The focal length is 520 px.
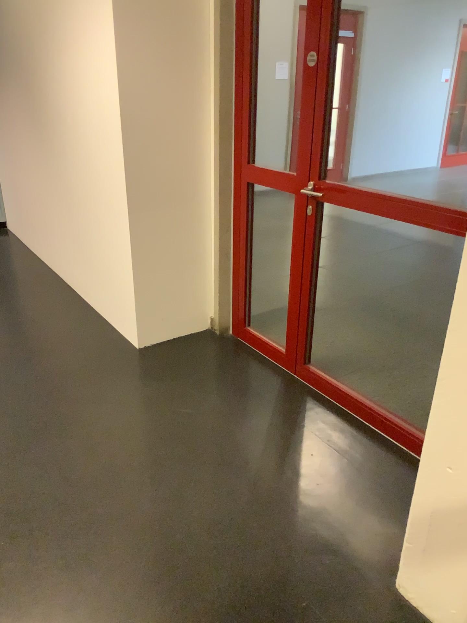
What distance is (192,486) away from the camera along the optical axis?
2.10 m

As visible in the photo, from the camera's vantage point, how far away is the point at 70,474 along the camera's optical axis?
2148 millimetres

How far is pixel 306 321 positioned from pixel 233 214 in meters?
0.76

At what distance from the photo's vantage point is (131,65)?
2559mm

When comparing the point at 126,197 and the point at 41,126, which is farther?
the point at 41,126

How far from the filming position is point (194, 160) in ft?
9.77

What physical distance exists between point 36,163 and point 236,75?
6.54 ft

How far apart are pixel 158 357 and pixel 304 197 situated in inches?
51.5

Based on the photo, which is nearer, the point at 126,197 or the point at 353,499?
the point at 353,499

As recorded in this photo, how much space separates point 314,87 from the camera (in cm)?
226

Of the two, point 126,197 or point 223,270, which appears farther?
point 223,270

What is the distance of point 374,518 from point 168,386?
128cm

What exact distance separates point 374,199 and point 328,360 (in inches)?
44.7

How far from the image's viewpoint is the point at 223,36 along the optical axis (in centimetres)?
274

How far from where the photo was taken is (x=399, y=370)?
2.97 metres

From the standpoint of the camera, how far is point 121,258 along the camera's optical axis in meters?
3.12

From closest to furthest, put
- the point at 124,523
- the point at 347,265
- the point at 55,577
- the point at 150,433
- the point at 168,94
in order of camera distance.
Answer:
the point at 55,577 → the point at 124,523 → the point at 150,433 → the point at 168,94 → the point at 347,265

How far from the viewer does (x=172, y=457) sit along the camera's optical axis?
7.43ft

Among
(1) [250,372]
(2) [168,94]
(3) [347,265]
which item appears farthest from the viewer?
(3) [347,265]

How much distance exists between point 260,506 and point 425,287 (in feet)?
9.10

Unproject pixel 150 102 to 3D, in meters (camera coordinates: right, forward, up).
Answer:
(-0.42, 2.68, 1.05)

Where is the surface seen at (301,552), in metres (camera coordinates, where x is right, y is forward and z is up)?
(0.24, 1.81, -0.87)

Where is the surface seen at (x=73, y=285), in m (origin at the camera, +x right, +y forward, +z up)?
(-1.27, 4.11, 0.16)
